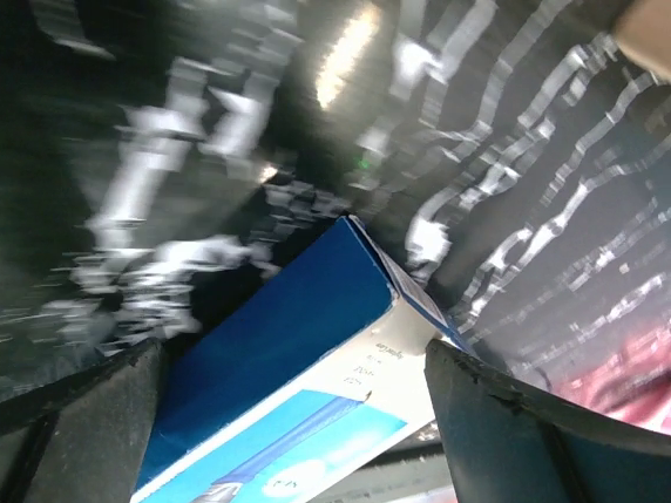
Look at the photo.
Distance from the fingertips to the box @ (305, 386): 2cm.
